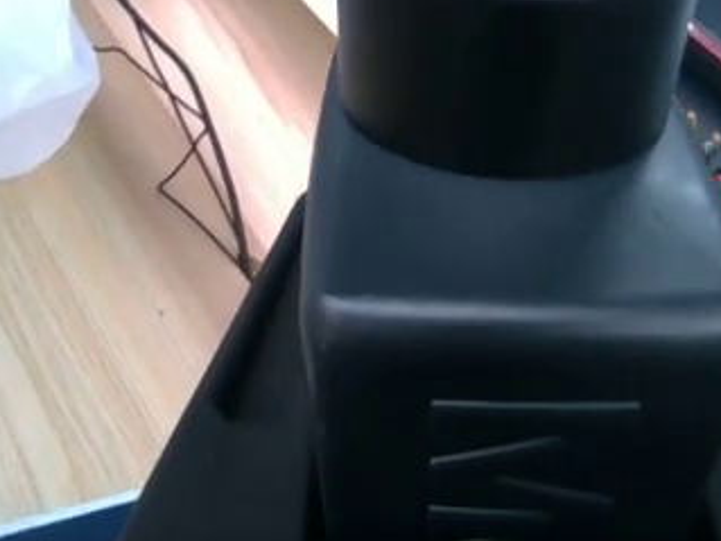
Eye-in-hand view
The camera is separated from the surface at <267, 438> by 0.077 m.
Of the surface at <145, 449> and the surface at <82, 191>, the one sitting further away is the surface at <82, 191>.
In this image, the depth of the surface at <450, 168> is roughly 0.061 m.
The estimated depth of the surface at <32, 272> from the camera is 0.325 m.
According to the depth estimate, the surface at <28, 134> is 0.336 m from the camera.
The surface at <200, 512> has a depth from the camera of 0.071 m.
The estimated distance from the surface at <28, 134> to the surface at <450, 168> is 0.321 m.
